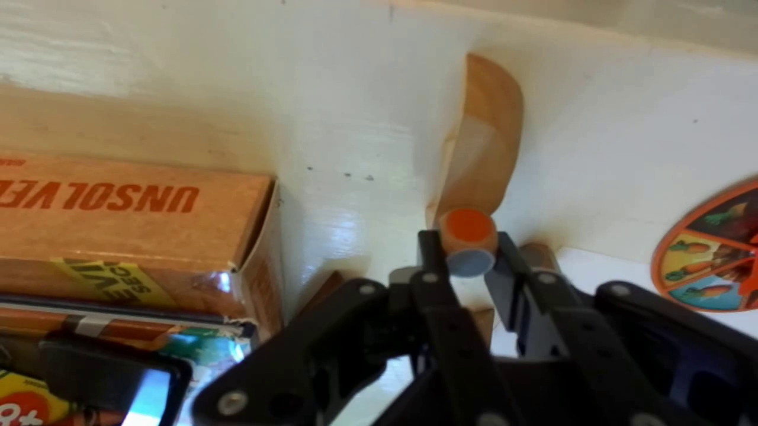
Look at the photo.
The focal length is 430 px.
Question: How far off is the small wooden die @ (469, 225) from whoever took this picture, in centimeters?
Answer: 15.1 cm.

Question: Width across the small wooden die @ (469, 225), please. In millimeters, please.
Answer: 19 mm.

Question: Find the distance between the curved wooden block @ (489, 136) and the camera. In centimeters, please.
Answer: 13.9 cm.

